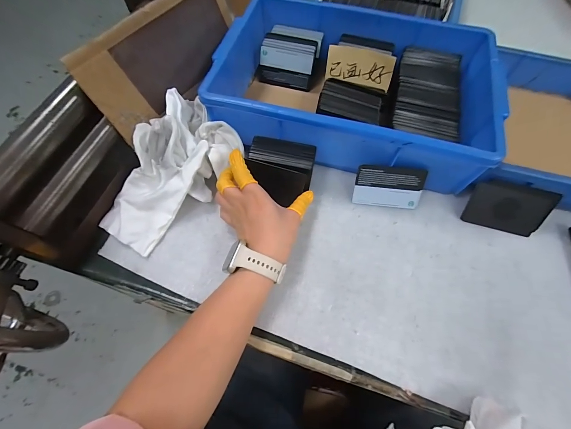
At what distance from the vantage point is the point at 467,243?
365mm

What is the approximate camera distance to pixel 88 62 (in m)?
0.320

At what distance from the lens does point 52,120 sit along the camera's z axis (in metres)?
0.325

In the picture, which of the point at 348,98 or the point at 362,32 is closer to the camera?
the point at 348,98

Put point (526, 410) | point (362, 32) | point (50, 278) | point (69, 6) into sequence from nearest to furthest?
point (526, 410)
point (362, 32)
point (50, 278)
point (69, 6)

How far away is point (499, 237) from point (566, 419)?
196mm

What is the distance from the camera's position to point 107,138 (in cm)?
37.2

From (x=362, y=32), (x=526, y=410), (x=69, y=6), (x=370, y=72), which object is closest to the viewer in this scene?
(x=526, y=410)

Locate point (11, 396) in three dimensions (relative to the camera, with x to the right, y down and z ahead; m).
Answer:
(-0.855, 0.567, 0.891)

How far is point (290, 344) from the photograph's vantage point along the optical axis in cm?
32.1

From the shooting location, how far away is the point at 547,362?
0.310m

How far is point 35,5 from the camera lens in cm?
158.0

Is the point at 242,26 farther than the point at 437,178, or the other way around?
the point at 242,26

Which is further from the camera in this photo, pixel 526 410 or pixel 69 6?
pixel 69 6

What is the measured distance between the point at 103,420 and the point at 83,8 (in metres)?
2.321

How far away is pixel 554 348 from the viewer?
0.315 meters

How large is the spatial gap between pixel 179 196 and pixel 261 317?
0.600 ft

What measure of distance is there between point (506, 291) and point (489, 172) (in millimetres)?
144

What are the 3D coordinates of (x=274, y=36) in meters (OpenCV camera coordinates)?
(-0.018, -0.288, 0.460)

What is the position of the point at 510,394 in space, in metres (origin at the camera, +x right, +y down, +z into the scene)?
(0.235, 0.187, 0.297)

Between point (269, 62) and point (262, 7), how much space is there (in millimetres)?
91

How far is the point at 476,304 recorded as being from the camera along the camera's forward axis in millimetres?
333

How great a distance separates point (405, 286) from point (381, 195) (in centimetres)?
12.2
